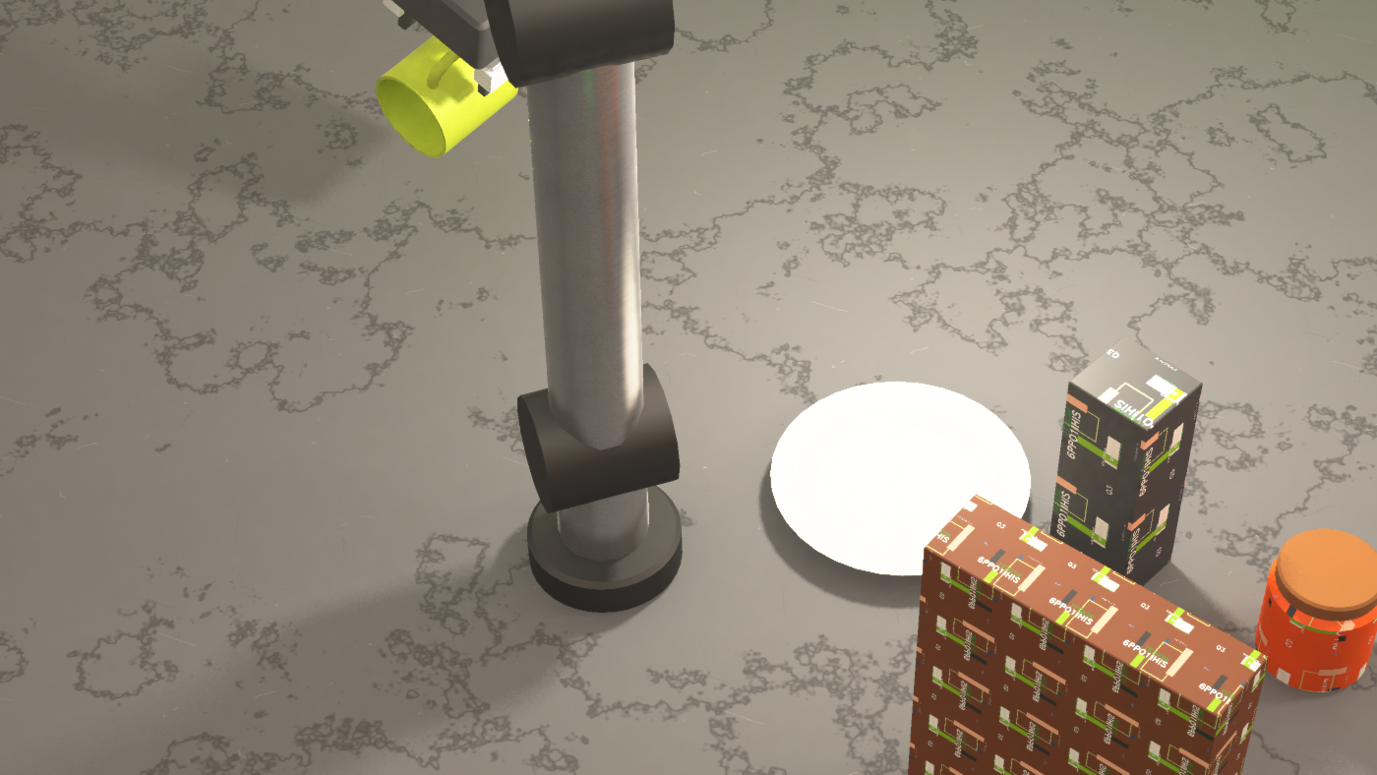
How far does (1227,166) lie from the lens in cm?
222.0

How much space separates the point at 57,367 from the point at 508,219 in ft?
1.31

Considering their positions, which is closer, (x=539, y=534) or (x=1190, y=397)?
(x=1190, y=397)

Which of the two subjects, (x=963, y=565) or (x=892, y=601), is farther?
(x=892, y=601)

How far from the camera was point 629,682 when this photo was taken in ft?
6.06

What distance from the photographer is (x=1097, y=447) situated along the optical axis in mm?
1797

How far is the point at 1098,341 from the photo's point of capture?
6.811ft

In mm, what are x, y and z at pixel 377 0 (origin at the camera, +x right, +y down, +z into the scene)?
(-294, -365, 2408)

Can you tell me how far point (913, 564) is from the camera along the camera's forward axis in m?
1.90

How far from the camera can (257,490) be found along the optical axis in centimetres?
198.4

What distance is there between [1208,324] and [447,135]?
641 millimetres

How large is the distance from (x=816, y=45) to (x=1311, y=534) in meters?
0.76

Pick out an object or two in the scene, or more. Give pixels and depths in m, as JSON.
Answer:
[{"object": "plate", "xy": [892, 471], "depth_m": 1.978}, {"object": "mug", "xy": [436, 98], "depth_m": 2.069}]

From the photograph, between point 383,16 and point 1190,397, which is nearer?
point 1190,397

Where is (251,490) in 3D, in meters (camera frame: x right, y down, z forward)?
(-0.340, 0.080, 1.984)

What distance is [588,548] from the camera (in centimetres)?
187.4

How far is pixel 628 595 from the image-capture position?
6.160ft

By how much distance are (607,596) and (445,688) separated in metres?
0.14
